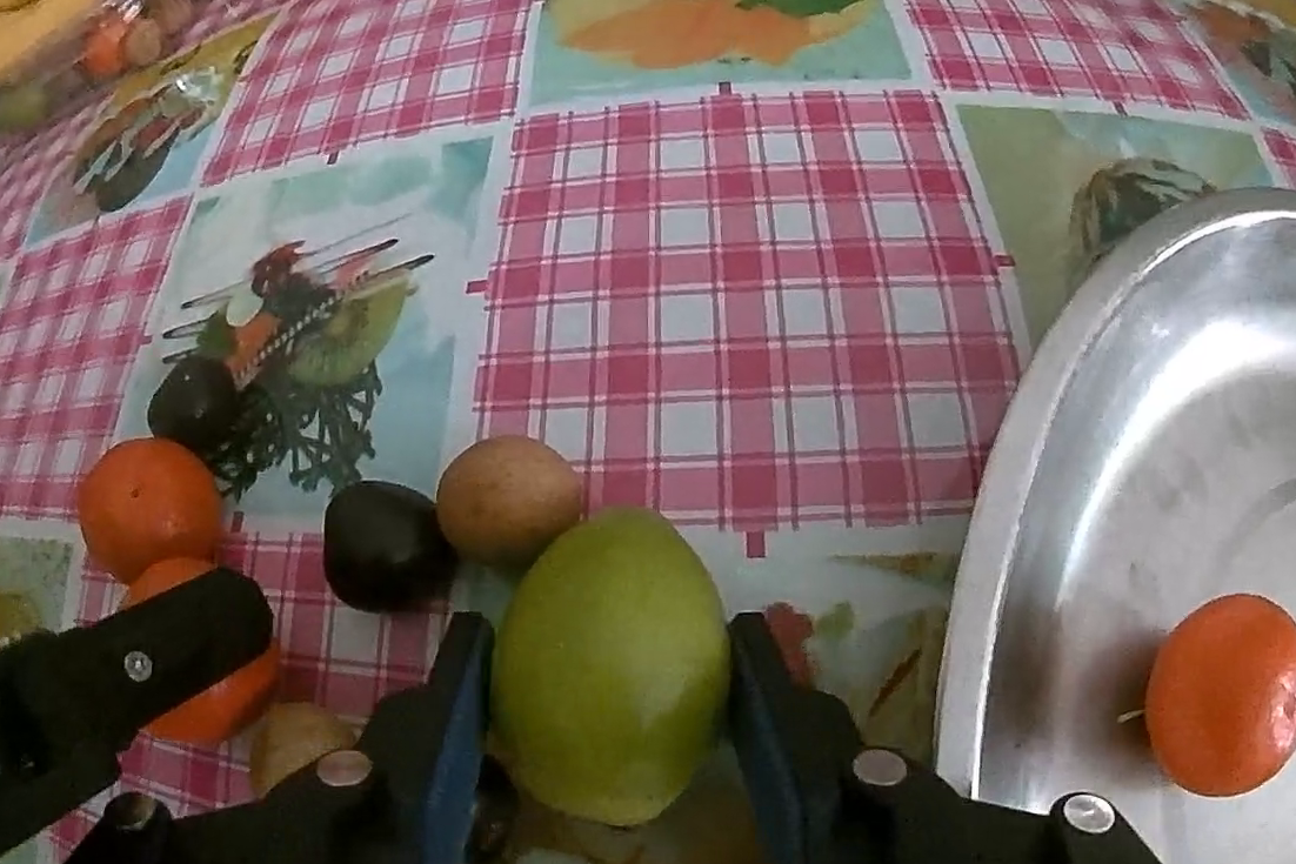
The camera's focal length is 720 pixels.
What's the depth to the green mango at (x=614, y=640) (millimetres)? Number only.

103

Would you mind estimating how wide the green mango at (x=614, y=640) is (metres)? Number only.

0.037

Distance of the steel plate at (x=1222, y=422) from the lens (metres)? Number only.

0.118

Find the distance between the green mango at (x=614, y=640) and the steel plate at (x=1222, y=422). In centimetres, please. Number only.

14.3

